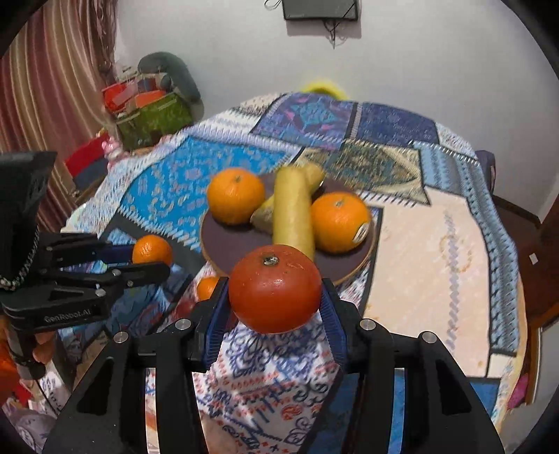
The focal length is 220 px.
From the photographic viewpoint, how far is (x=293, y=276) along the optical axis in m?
0.097

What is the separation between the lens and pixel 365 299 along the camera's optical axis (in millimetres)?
183

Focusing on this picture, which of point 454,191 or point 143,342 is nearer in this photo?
point 143,342

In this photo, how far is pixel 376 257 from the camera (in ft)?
0.693

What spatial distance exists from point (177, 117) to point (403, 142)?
150.2 cm

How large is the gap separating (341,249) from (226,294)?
0.426 ft

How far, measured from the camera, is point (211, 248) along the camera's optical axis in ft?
0.721

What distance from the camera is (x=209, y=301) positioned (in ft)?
0.306

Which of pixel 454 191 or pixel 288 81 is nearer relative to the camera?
pixel 454 191

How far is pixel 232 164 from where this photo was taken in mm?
366

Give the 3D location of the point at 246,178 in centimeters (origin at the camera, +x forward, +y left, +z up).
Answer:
(23.2, 2.9, 5.8)

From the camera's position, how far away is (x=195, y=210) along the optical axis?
275 mm

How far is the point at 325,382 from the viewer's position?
13.9 cm

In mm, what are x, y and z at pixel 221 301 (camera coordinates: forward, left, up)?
(95, 24, -32)

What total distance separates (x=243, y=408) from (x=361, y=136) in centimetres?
49.1

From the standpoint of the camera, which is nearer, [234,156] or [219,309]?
[219,309]

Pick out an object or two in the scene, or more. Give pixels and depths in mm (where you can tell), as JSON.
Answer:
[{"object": "red-orange tomato-like fruit", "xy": [275, 287], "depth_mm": 94}, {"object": "wooden chair", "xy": [538, 245]}]

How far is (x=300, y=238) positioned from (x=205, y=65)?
1.566 meters
